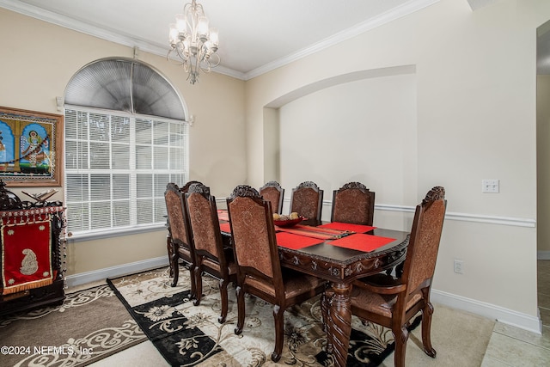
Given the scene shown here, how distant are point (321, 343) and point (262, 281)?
25.6 inches

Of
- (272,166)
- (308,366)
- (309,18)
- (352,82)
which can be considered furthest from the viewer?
(272,166)

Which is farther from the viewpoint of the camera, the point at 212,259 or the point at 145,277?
the point at 145,277

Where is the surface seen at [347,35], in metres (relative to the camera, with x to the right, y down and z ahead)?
(0.89, -1.81, 3.31)

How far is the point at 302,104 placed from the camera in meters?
4.30

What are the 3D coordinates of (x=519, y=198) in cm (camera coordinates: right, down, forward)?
(201, 12, 223)

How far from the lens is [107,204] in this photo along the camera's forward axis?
3.44 meters

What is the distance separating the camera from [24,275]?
2.44m

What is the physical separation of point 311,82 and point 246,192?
2.52 m

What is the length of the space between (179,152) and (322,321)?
302 centimetres

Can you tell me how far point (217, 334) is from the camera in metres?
2.11

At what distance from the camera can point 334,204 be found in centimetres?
300

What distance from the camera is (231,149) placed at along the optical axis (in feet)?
15.1

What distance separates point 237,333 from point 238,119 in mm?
3491

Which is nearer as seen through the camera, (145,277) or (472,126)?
(472,126)

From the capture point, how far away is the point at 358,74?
3.34 m

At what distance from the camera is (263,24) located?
3178mm

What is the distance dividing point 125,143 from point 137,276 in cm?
170

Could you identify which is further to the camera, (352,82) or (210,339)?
(352,82)

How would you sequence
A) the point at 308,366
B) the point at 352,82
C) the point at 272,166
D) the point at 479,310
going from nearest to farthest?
the point at 308,366
the point at 479,310
the point at 352,82
the point at 272,166

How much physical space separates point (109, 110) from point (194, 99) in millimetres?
1178

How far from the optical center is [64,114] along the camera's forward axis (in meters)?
3.08

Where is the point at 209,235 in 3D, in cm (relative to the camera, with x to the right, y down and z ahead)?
(-55, 43, 228)
